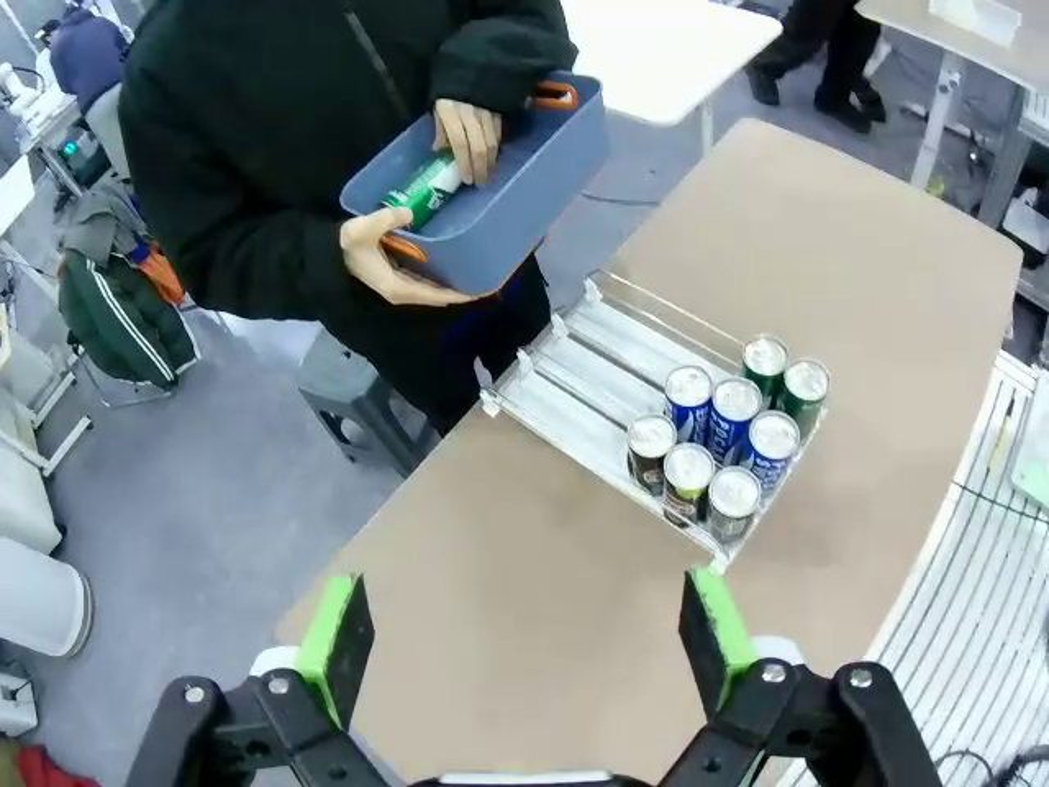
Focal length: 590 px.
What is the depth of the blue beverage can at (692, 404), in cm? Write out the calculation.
Real span: about 4.7 cm
Edges: (666, 402), (710, 406)
Span in pixels = sqrt((710 - 666)^2 + (406 - 402)^2) = 44 px
Depth = focal length * real span / span in pixels = 590 * 4.7 / 44 = 63.0 cm
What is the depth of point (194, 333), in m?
2.332
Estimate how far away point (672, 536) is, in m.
0.666
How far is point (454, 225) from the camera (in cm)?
63.7
